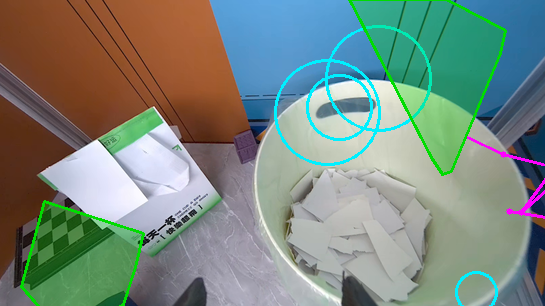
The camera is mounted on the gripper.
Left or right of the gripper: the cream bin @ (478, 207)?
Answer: right
